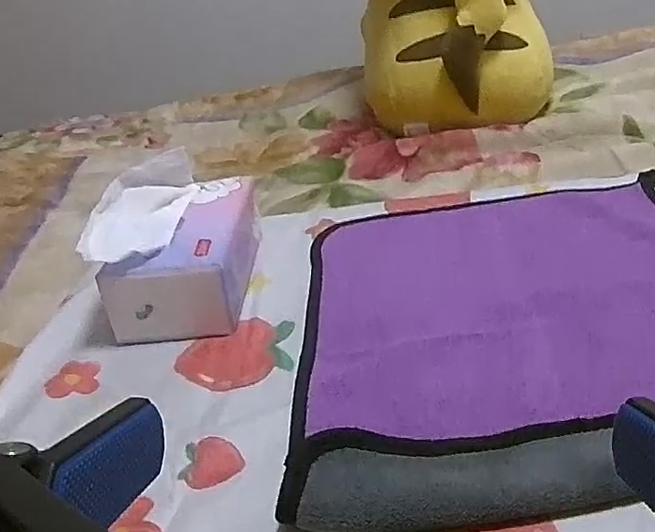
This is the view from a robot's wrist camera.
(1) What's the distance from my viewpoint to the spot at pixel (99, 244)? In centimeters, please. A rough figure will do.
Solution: 47 cm
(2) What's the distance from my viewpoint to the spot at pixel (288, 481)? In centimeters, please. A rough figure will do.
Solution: 31 cm
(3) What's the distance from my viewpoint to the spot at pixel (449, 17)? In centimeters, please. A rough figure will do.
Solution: 76 cm
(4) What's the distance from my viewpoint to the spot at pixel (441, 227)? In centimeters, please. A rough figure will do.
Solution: 56 cm
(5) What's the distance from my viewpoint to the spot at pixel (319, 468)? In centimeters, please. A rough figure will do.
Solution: 31 cm
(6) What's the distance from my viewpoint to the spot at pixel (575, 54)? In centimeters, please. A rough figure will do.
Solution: 101 cm
